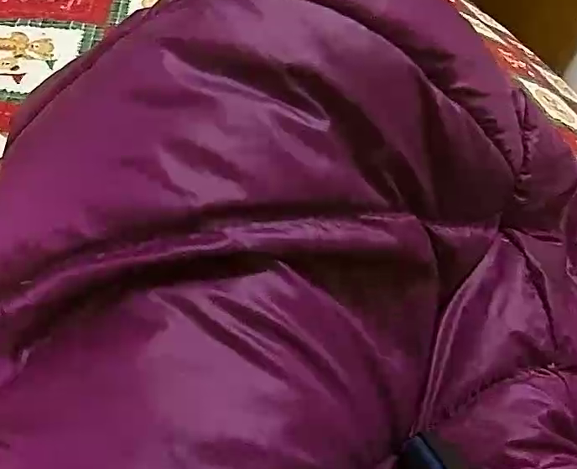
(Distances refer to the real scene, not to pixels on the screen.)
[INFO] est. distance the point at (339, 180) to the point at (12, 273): 6.9 centimeters
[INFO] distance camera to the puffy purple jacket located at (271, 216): 9.9 centimeters
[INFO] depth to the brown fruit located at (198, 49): not visible
